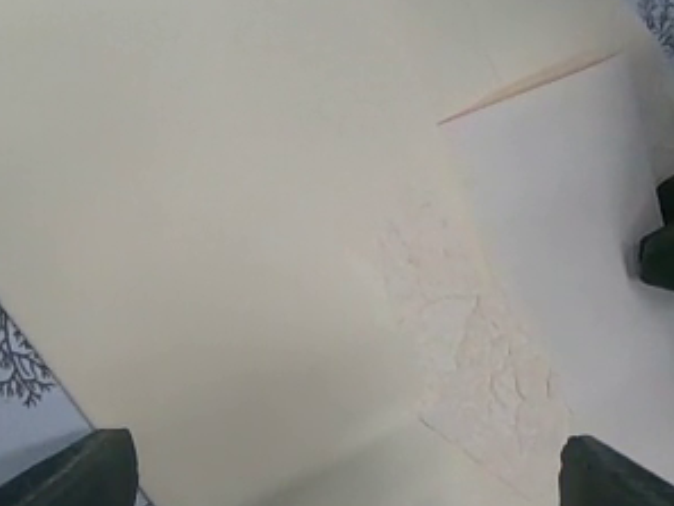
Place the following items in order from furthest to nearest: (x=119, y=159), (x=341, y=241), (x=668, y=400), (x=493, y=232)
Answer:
(x=668, y=400)
(x=493, y=232)
(x=341, y=241)
(x=119, y=159)

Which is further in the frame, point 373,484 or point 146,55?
point 373,484

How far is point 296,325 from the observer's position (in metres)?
0.168

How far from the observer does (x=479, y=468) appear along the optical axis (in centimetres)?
19.4

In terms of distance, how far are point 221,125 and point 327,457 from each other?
6.6 centimetres

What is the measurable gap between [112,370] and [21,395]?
15 millimetres

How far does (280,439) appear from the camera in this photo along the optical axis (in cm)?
16.7

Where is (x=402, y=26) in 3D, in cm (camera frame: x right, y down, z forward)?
(1.3, -4.4, 18.0)

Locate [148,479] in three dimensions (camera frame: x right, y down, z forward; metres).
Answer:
(-0.033, 0.040, 0.153)

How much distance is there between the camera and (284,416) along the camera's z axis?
0.167 m

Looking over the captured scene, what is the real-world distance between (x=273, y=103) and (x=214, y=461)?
66mm

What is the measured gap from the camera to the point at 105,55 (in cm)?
14.8

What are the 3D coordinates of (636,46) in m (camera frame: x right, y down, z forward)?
(0.072, -0.049, 0.217)

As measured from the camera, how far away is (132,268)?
151 millimetres

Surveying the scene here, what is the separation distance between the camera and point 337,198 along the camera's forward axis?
173mm

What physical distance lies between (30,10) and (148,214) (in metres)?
0.036

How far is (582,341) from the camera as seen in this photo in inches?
8.28

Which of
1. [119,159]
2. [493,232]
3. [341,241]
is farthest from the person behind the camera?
[493,232]

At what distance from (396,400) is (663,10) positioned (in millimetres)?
119

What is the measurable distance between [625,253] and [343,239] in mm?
82

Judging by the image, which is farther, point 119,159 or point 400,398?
point 400,398

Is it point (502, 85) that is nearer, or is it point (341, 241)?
point (341, 241)

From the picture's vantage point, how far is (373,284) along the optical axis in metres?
0.177
